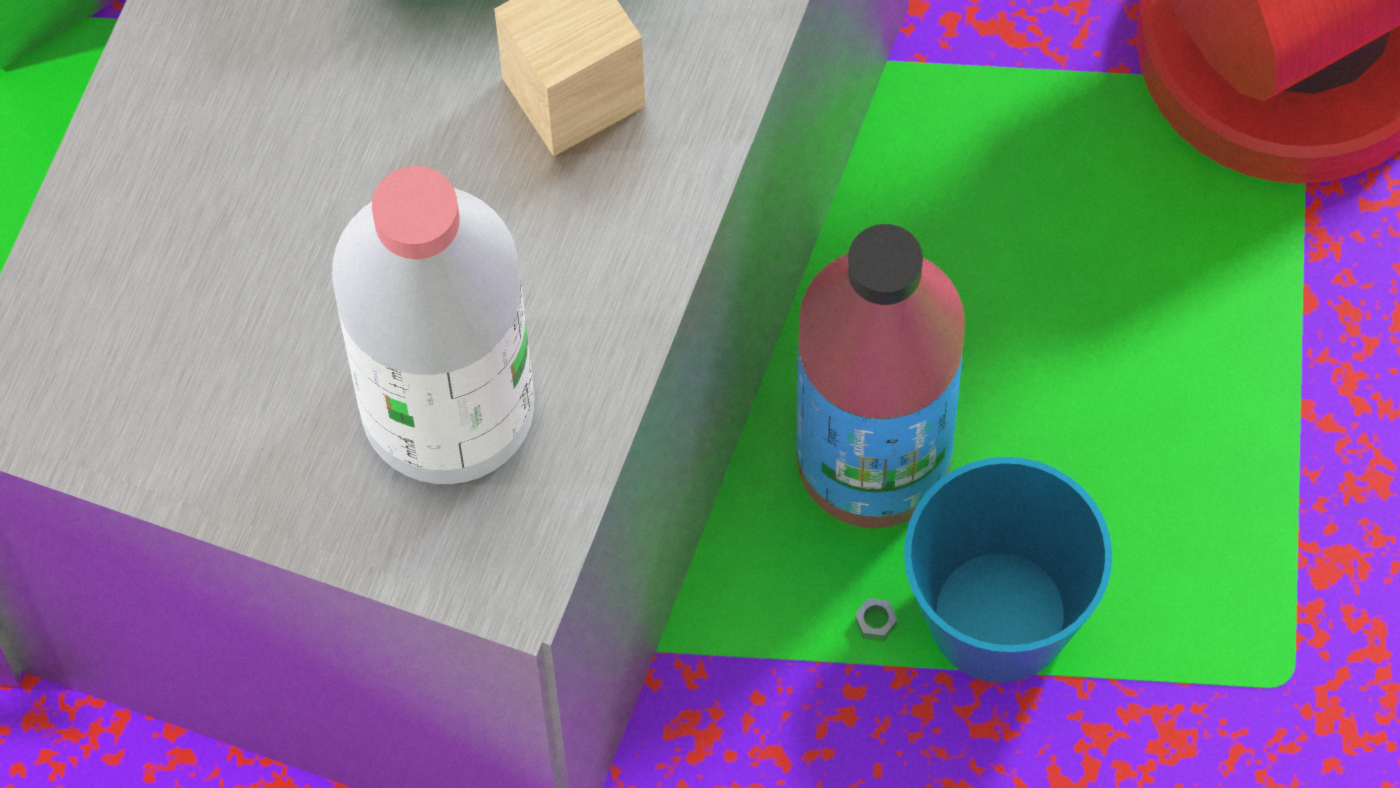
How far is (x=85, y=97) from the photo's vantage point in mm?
1870

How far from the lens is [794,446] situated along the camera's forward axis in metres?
2.100

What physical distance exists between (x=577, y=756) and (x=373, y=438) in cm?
20.7

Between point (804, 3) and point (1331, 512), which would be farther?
point (1331, 512)

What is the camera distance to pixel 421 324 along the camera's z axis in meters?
1.680

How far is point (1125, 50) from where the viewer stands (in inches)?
85.55

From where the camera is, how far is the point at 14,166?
84.92 inches

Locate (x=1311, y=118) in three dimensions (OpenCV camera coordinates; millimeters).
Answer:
(274, -123, 2119)

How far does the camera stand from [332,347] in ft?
5.998

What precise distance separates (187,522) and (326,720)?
0.613ft

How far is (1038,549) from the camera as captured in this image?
6.766ft

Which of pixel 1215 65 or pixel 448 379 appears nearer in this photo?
pixel 448 379

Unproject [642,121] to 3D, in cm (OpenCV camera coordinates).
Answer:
(-2.3, -10.7, 186.3)

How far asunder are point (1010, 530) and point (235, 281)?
398mm

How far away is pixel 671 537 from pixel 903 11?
311 mm

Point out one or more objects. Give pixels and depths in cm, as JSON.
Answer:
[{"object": "nut", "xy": [875, 607], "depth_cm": 206.5}]

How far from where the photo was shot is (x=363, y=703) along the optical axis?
1919 millimetres

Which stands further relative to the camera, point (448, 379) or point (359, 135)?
point (359, 135)
